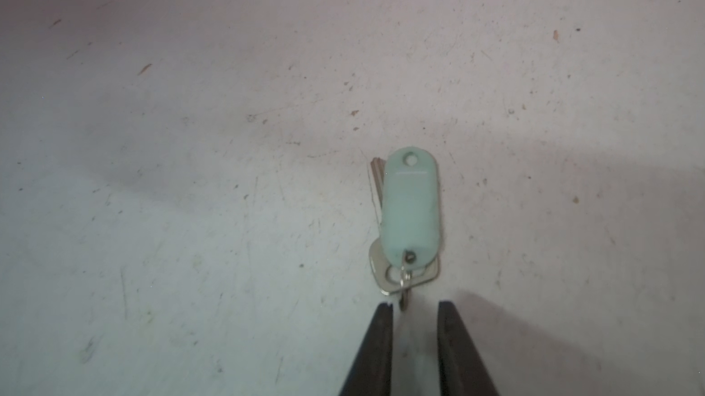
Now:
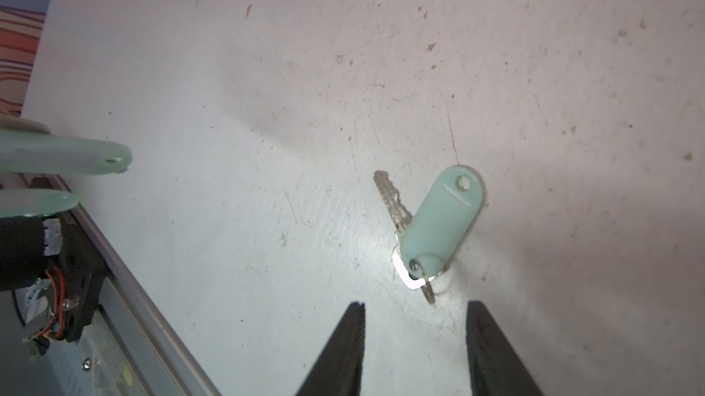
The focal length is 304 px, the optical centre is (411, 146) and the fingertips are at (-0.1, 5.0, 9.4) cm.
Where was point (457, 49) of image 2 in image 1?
[379, 116]
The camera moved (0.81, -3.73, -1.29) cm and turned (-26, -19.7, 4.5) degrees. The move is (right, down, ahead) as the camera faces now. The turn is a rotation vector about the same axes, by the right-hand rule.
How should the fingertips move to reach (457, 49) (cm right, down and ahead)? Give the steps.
Match in image 1: (379, 116)
Lens distortion: small
Corrected for the turn = (379, 116) rotated by (26, 19.7, -4.5) degrees = (481, -47)
Parallax in y = -47 - 49 = -96 px
Pixels from centre = -47 - 146 = -193 px
Depth = (focal length * move down - pixels from centre * move ahead) / parallax = (304 * (-3.73) - (-193) * (-1.29)) / (-96) = (-1133.92 - 248.97) / (-96) = -1382.89 / (-96) = 14.4 cm
Right of the camera ~ 2.2 cm
Down from the camera ~ -4.3 cm
From the fingertips = (right, down, depth) - fingertips = (2.2, -4.3, 14.4) - (-0.1, 5.0, 9.4) = (2.3, -9.3, 5.0) cm
Is that point where the fingertips would close? no
